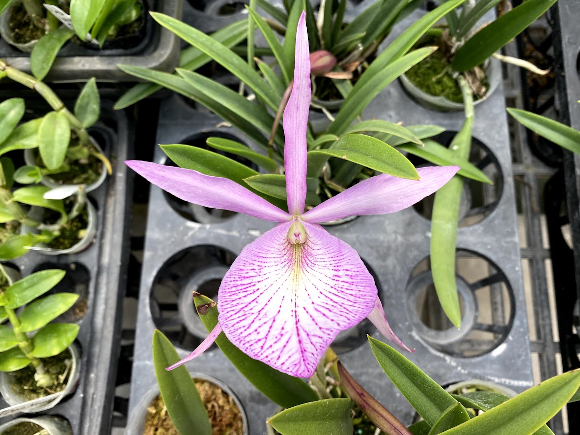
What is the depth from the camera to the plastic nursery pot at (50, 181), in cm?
25.0
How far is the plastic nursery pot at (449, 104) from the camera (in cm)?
26.6
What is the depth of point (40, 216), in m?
0.246
